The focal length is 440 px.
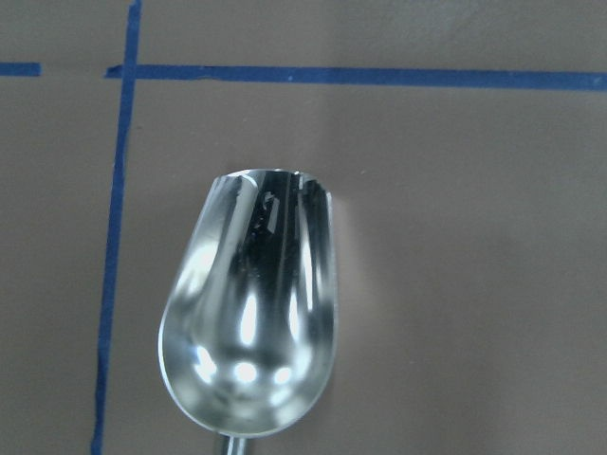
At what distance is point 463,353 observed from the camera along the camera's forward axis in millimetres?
252

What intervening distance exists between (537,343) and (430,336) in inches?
2.27

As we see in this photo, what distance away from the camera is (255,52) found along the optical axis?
0.920 feet

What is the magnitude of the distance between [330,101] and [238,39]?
0.07 meters

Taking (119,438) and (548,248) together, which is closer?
(548,248)

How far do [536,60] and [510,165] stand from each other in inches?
2.38

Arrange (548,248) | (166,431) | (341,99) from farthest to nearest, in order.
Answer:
(166,431)
(341,99)
(548,248)

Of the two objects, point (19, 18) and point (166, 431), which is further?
point (19, 18)

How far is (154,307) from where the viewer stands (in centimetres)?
29.3

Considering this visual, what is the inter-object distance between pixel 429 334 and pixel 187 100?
0.21 m

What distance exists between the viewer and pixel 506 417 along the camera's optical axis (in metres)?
0.25

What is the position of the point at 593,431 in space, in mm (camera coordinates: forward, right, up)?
(237, 157, -112)

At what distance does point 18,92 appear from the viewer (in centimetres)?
31.9

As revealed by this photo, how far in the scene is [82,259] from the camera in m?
0.31

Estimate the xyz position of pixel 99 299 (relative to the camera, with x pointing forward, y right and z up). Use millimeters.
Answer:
(302, -142, -50)

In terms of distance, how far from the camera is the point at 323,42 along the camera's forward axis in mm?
271

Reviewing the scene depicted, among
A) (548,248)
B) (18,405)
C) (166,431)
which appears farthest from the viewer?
(18,405)

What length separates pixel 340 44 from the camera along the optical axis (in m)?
0.27

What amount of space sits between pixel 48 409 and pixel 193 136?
0.22 meters

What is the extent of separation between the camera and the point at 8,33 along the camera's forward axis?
32.2 centimetres

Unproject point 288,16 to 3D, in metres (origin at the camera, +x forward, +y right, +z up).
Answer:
(0.276, -0.010, 0.132)

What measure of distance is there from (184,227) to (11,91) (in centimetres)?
17.1

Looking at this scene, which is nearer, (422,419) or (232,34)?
(422,419)
